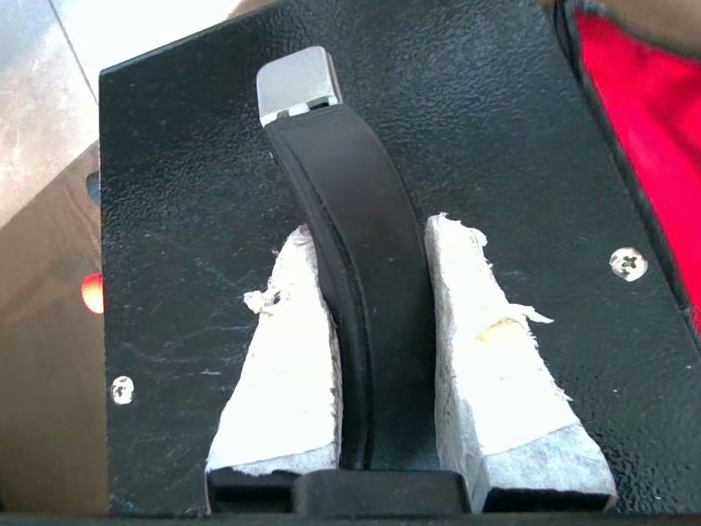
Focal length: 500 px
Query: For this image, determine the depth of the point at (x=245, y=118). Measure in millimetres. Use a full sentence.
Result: The point at (x=245, y=118) is at a depth of 152 mm.
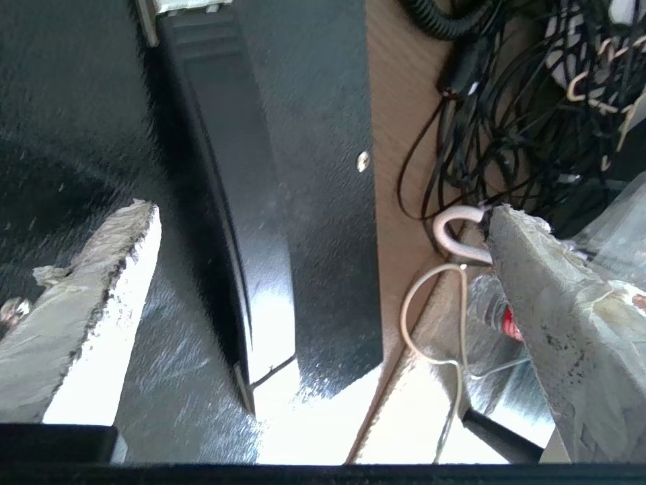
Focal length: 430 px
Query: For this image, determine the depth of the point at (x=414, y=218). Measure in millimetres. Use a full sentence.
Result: The point at (x=414, y=218) is at a depth of 498 mm.
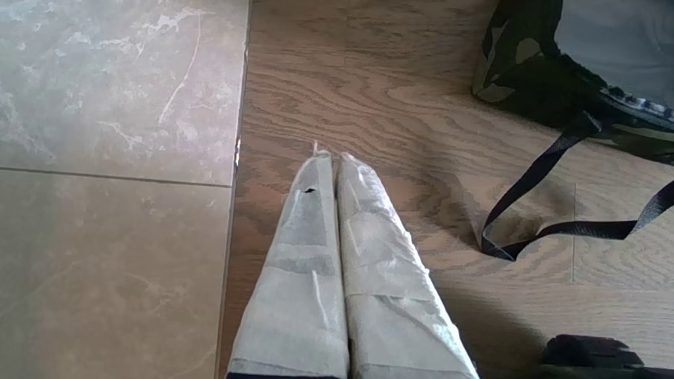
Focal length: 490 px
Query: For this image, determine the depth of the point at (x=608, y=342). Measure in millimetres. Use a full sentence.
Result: The point at (x=608, y=342) is at a depth of 545 mm.
